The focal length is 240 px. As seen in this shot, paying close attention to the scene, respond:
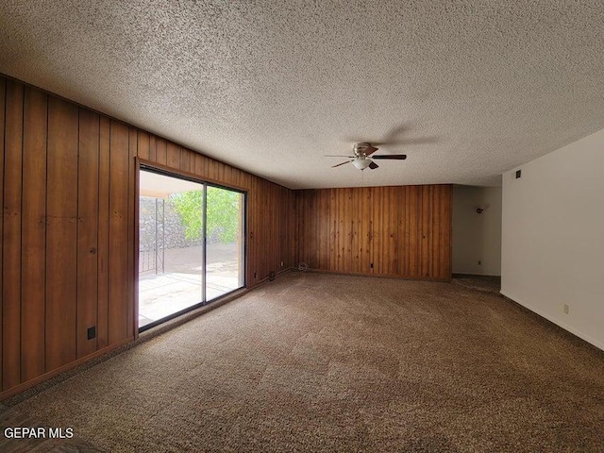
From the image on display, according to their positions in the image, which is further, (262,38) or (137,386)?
(137,386)

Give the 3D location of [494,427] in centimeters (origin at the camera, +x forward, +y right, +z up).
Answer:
(144, 118, -124)

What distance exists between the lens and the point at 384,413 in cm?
156

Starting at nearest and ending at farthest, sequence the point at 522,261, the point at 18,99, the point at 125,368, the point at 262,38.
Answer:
the point at 262,38 → the point at 18,99 → the point at 125,368 → the point at 522,261

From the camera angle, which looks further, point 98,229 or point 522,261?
point 522,261

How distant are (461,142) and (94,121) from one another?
12.3 feet

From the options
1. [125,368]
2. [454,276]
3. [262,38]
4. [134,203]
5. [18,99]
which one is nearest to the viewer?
[262,38]

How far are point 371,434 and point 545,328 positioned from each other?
114 inches

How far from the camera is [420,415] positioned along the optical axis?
1.54 m

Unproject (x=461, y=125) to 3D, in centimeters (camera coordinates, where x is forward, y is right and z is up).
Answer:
(227, 153, 98)

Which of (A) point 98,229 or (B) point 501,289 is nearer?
(A) point 98,229

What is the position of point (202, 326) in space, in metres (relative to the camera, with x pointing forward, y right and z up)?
(2.91, -1.23, -1.23)

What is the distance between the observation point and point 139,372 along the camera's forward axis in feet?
6.50

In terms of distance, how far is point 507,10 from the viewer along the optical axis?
3.50ft

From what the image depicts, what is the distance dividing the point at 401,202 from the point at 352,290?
8.59 feet

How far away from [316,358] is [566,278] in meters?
3.11

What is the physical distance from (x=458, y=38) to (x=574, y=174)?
2.77 meters

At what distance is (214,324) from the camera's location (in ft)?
9.75

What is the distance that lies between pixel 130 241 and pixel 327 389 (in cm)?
233

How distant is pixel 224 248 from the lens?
13.7 feet

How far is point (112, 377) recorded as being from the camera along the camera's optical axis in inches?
74.9

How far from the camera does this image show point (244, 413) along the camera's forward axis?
5.11ft

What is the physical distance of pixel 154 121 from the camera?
2.25 metres
